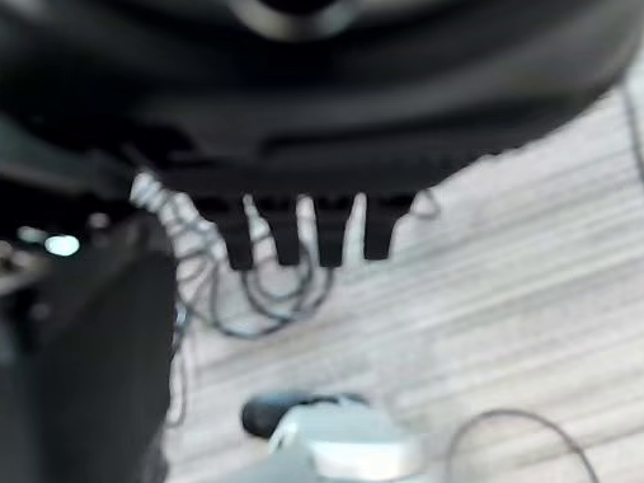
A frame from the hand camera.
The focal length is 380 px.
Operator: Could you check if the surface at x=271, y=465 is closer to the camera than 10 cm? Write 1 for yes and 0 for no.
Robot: 0
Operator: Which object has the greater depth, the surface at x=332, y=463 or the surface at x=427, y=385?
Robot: surface at x=427, y=385
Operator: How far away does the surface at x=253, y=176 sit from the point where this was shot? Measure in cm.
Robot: 6.8
